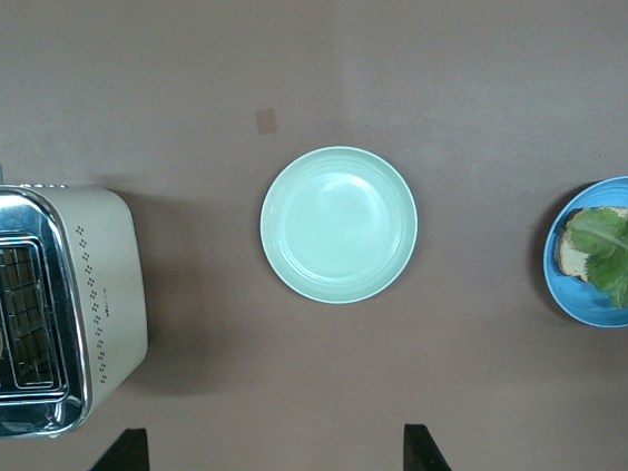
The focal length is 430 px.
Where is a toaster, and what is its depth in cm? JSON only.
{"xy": [49, 247], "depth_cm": 39.4}
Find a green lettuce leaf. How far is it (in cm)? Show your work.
Position in the image: (620, 245)
Edge pixels: (612, 211), (612, 303)
Apparent span = 303 − 211 = 92 px
Actual span ≈ 11.9 cm
Depth = focal length × actual span / apparent span = 430 × 11.9 / 92 = 55.6 cm
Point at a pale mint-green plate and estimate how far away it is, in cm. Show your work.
Position in the image: (339, 216)
Edge pixels: (339, 147), (339, 303)
Apparent span = 303 − 147 = 156 px
Actual span ≈ 20.0 cm
Depth = focal length × actual span / apparent span = 430 × 20.0 / 156 = 55.1 cm
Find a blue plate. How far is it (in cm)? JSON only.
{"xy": [588, 305], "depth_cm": 58.1}
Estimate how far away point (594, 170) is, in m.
0.559
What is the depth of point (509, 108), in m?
0.545
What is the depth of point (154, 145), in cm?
55.3
